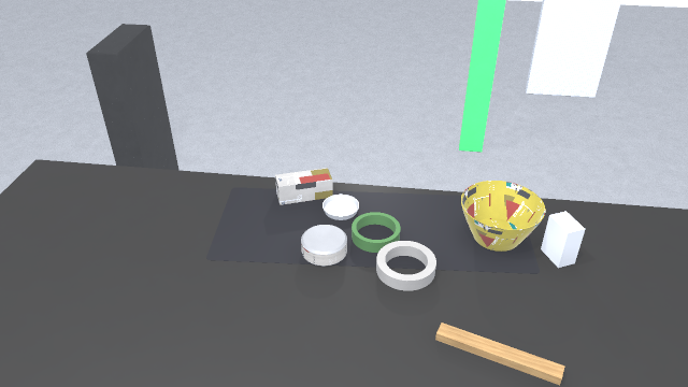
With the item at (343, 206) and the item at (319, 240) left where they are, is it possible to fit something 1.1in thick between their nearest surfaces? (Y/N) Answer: Y
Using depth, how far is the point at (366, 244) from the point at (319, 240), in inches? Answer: 3.5in
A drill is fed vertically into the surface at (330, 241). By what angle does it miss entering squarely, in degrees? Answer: 0 deg
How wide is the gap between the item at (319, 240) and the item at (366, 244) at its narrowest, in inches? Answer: 0.7in
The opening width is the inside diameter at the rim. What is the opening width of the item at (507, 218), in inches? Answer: 5.9in
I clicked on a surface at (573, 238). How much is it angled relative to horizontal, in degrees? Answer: 89 deg
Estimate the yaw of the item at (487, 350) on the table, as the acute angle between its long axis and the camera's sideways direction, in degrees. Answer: 26 deg
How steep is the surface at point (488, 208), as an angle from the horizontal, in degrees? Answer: 65 deg
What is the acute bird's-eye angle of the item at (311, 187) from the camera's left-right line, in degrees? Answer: 14 deg
